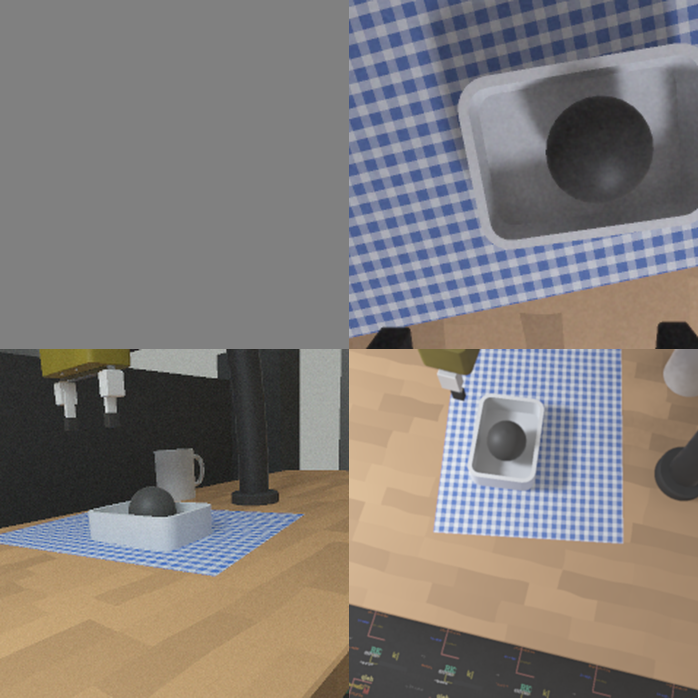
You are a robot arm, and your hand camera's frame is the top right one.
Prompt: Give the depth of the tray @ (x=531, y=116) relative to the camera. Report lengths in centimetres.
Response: It's 24.1 centimetres away.

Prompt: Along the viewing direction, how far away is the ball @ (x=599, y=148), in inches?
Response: 7.0 inches.

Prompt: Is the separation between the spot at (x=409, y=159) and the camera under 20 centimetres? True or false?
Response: false

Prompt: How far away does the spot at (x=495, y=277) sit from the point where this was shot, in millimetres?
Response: That's 260 millimetres.

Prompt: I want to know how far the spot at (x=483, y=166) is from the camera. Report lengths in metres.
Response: Its depth is about 0.225 metres.

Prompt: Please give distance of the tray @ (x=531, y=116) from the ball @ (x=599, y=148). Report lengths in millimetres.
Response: About 76 millimetres.

